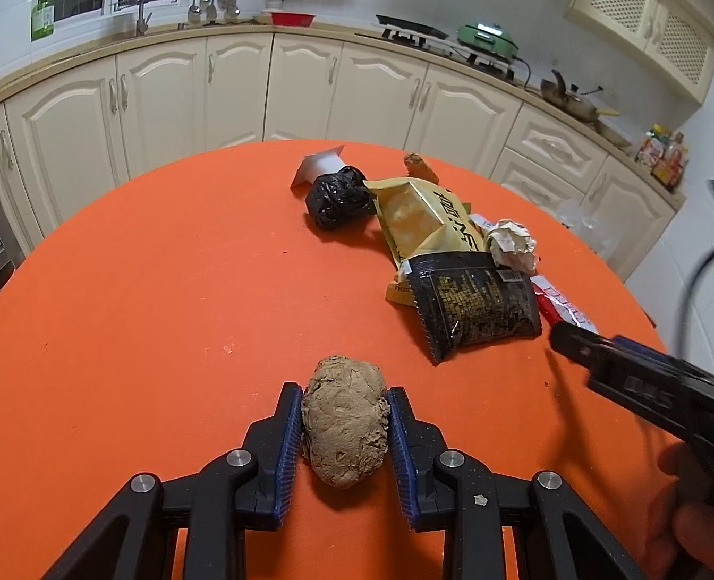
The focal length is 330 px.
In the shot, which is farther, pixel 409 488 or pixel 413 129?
pixel 413 129

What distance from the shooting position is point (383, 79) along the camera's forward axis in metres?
1.322

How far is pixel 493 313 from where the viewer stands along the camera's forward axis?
0.604 ft

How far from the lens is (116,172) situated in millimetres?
974

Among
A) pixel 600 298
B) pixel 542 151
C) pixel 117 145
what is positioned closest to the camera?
pixel 600 298

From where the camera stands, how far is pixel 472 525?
0.186ft

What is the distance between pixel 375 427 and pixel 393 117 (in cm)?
158.1

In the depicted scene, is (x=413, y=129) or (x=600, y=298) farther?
(x=413, y=129)

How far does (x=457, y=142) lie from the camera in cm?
137.3

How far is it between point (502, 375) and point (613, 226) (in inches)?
61.89

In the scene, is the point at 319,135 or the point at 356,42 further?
the point at 319,135

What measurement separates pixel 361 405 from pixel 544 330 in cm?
16.3

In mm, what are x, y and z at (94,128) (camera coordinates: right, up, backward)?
(-882, 578, -788)

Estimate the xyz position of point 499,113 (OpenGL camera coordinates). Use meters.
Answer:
(0.610, 0.763, -1.209)

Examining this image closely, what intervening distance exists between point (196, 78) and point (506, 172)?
1408 mm

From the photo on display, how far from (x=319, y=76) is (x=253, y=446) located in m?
1.737

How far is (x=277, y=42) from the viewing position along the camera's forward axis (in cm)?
136.0

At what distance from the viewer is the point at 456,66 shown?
1.159 m

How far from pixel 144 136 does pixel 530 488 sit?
56.98 inches

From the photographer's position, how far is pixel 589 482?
13.2 centimetres

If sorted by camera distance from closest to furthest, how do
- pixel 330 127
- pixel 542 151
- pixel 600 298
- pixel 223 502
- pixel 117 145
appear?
pixel 223 502
pixel 600 298
pixel 117 145
pixel 542 151
pixel 330 127

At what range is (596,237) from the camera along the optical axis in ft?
3.991

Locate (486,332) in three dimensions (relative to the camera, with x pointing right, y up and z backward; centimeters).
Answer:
(7.5, -2.4, -18.3)
